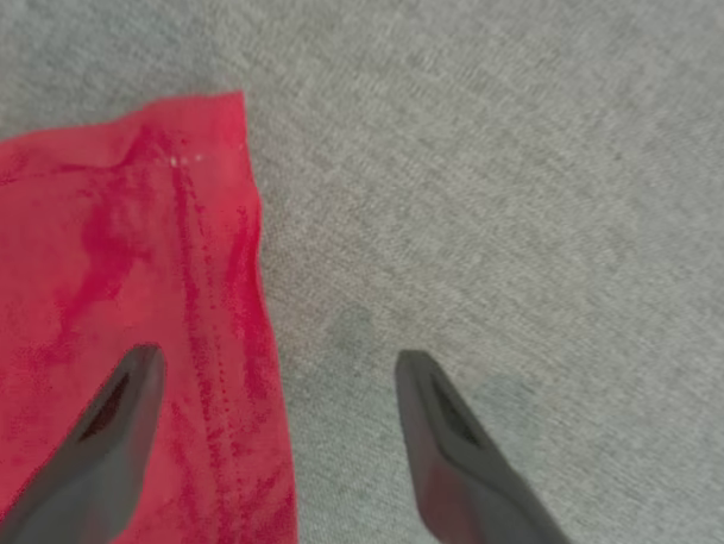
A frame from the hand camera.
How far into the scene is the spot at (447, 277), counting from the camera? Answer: roughly 0.131 m
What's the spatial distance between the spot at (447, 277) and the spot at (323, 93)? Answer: roughly 0.047 m
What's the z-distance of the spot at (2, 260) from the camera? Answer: roughly 0.104 m
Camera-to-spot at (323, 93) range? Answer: roughly 0.116 m
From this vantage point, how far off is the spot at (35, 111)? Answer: roughly 0.101 m
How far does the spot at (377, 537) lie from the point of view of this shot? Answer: roughly 0.140 m
